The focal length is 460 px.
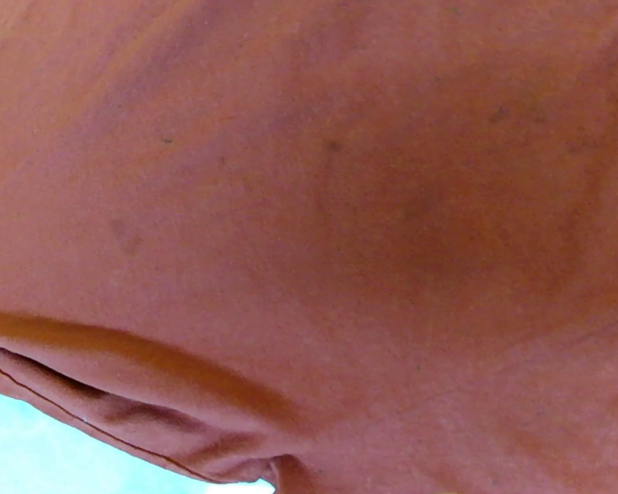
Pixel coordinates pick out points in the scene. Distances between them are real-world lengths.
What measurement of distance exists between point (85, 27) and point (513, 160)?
0.271m

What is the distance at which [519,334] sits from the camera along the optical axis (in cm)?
16.1

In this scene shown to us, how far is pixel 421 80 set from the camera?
0.182m

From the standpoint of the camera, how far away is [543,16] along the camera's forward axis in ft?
0.549

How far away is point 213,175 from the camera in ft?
0.675

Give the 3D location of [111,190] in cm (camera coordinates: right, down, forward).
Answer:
(-10.4, -3.1, 22.3)

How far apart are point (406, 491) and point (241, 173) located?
0.157 m

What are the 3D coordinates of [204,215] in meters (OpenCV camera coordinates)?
(-0.047, -0.015, 0.205)

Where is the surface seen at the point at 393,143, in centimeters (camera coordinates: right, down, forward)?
(3.5, -4.3, 18.3)

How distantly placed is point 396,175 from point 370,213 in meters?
0.019

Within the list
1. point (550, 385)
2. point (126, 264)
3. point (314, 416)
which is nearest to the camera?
point (550, 385)

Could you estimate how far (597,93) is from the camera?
0.520ft

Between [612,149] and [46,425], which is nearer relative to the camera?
[612,149]

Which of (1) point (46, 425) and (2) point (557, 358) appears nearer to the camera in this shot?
(2) point (557, 358)

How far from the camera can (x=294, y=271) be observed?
0.624 ft

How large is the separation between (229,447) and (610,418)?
171 mm

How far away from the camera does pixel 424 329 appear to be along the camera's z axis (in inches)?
6.80

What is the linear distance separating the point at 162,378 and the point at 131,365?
1.9 centimetres

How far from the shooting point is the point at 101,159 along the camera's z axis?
0.228m

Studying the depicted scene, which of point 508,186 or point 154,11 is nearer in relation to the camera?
point 508,186

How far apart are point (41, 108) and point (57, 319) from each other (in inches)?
5.59

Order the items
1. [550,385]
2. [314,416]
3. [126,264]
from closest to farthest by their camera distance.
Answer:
[550,385] → [314,416] → [126,264]

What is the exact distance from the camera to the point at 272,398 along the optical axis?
0.187 metres
